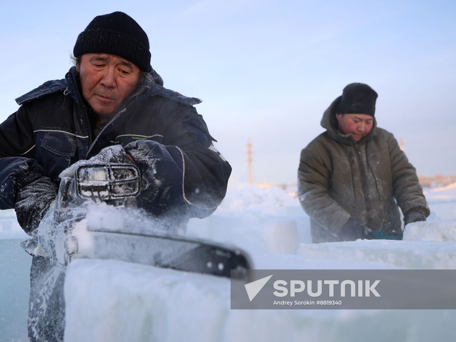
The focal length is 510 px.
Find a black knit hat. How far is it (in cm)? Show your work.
Pixel: (115, 39)
Edges: (81, 32), (148, 47)
Apparent size = √((148 - 81)² + (47 - 32)²) = 69 px
True size ≈ 21.9 cm
Depth = focal length × true size / apparent size = 510 × 21.9 / 69 = 161.9 cm
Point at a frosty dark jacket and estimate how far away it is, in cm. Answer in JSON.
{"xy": [74, 140], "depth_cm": 162.6}
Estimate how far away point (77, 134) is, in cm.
162.4
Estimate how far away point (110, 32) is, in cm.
161.2
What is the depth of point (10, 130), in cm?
165.8
